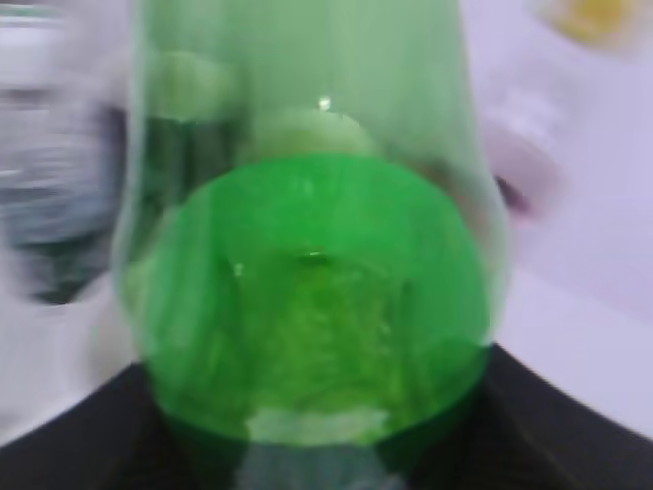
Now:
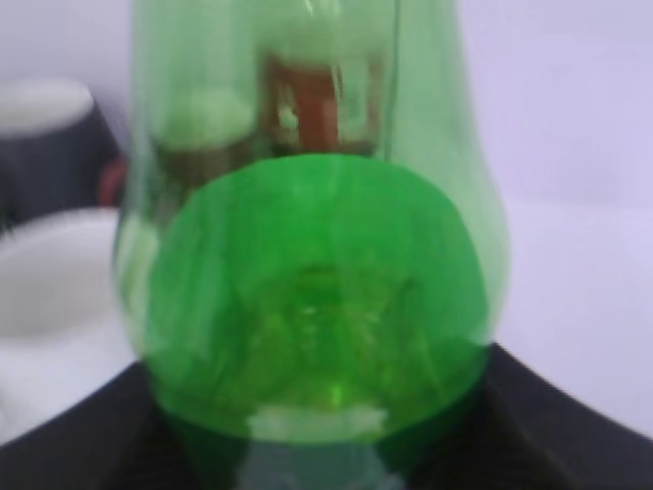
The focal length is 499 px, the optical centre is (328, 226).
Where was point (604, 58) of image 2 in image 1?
out of view
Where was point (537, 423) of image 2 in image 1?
on the gripper
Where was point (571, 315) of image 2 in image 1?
hidden
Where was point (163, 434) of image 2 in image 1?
on the gripper
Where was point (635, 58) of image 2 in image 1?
out of view
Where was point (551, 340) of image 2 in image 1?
hidden
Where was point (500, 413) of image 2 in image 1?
on the gripper
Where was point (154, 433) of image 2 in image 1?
on the gripper
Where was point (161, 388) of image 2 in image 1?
on the gripper
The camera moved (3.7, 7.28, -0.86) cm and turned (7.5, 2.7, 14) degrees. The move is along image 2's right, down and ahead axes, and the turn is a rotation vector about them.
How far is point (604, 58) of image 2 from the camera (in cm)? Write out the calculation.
In image 1: out of view, so can't triangulate
Depth by eye ≈ 32.5 cm
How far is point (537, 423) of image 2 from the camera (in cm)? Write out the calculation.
In image 1: it moves with the camera, so can't triangulate
Depth by eye ≈ 6.9 cm
